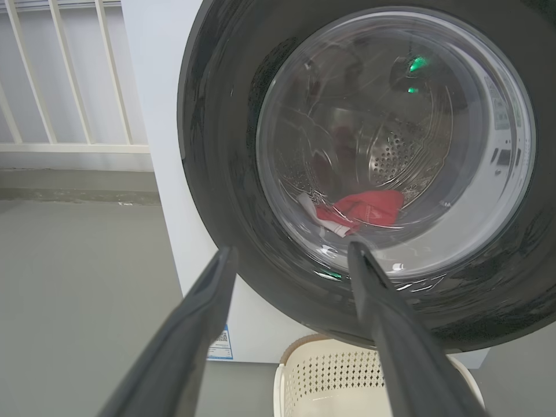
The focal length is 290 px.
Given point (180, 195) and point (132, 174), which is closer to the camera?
point (180, 195)

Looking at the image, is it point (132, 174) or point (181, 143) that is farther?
point (132, 174)

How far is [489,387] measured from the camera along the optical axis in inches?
20.57

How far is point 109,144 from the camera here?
1.131 meters

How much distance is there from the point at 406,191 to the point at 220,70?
31.0 centimetres

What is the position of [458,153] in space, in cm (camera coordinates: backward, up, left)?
(-36.0, 7.3, -24.1)

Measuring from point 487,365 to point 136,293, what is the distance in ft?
2.745

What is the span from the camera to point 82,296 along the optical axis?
76.0 cm

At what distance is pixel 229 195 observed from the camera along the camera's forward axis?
1.207 ft

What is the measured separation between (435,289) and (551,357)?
0.451 meters

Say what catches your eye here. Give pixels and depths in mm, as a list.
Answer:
- low ledge (47, 188): 1169 mm

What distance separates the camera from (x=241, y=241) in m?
0.390

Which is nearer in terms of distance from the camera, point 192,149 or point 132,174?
point 192,149

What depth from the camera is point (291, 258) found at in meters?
0.401

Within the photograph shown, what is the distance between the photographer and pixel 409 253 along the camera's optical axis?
430mm

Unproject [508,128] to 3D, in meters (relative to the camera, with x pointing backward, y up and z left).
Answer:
(-0.329, 0.101, -0.288)

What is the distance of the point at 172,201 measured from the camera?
401mm

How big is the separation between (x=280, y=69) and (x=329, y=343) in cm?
42.8
